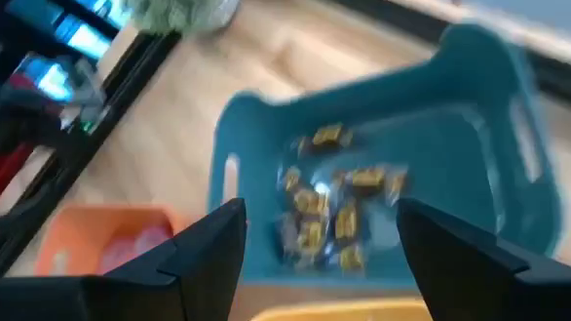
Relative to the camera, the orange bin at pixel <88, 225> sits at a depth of 32.2 centimeters.
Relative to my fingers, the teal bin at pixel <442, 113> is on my right.
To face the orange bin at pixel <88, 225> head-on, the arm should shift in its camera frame down.
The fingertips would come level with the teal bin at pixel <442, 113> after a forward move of 14.1 centimeters.
